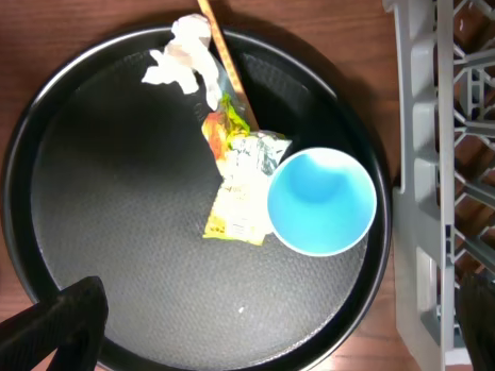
What's the image-vertical offset of the round black tray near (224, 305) from the gripper's line in the wrist camera, in centimeters? Answer in a sentence.
Go 19.2 cm down.
Should the TCP slide left or right to align with the round black tray? Answer in a sentence.
That's left.
distance from fingertips to the light blue cup near (320, 194), in centimeters? Answer in a sentence.
Distance is 22.0 cm.
left or right to line up w/ the chopstick? Tell me briefly.
Left!
need the TCP aimed at the chopstick, camera frame up or down? Answer in a sentence.
Move the hand up.
How far ahead along the tool axis is the round black tray from the TCP, in centimeters? Tell me briefly.
19.2 cm along the approach axis.
What is the depth gap between the gripper fingertips and the chopstick, along the approach direction only, in centimeters? Tell me briefly.
Around 22.4 cm forward.
